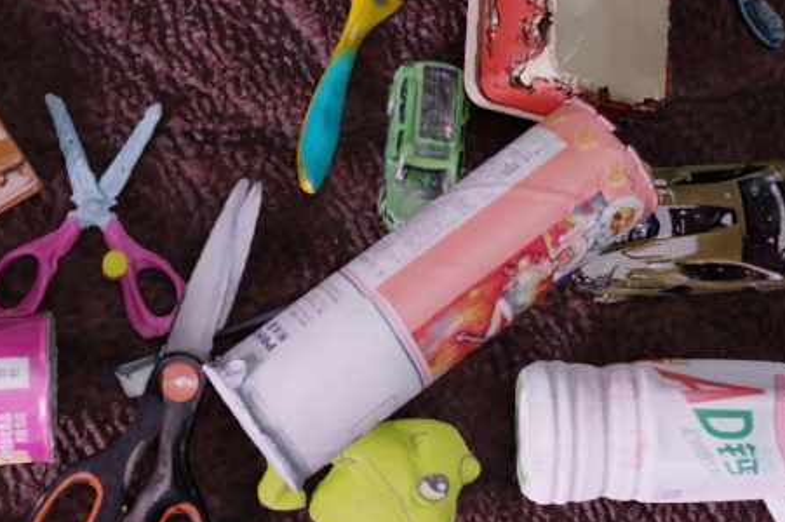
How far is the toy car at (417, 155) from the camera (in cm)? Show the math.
Opposite edges: (411, 61), (396, 227)
True size across the line of sight ≈ 8.4 cm
Size in the image = √((411 - 396)² + (227 - 61)²) = 167 px
Focal length ≈ 1600 px
Depth = focal length · true size / size in the image = 1600 · 8.4 / 167 = 80.5 cm
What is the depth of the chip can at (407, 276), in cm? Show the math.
Opposite edges: (244, 432), (630, 151)
True size across the line of sight ≈ 22.0 cm
Size in the image = √((630 - 244)² + (432 - 151)²) = 477 px
Depth = focal length · true size / size in the image = 1600 · 22.0 / 477 = 73.8 cm
